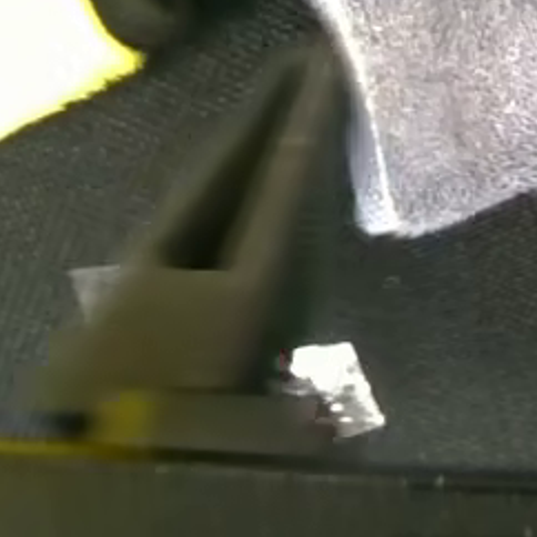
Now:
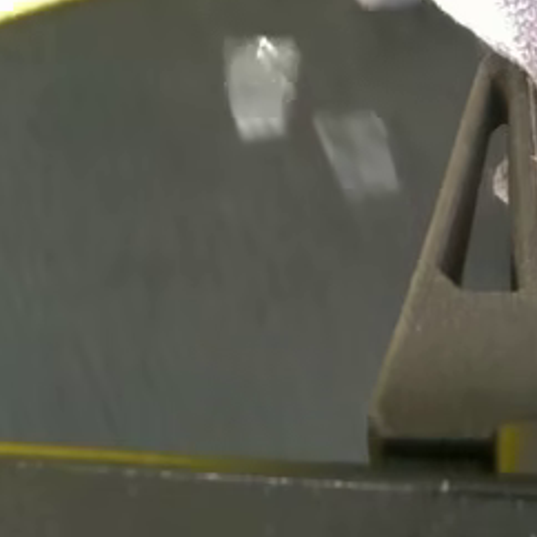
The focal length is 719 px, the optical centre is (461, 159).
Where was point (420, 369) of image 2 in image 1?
moved
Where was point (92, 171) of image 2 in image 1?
out of view
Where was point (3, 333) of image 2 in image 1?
out of view
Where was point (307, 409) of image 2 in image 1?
out of view
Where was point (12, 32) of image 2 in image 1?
out of view
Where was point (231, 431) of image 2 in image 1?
out of view
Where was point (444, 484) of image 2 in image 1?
on the gripper
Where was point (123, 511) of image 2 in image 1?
on the gripper
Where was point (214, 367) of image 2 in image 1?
out of view
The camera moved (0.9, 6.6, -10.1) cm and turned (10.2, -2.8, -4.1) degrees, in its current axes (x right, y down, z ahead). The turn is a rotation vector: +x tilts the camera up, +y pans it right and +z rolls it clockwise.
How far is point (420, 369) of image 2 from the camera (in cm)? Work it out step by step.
Same point in image 1: it moved, so can't triangulate
Depth ≈ 8.0 cm
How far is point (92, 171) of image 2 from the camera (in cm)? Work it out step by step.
Same point in image 1: out of view, so can't triangulate
Depth ≈ 20.9 cm
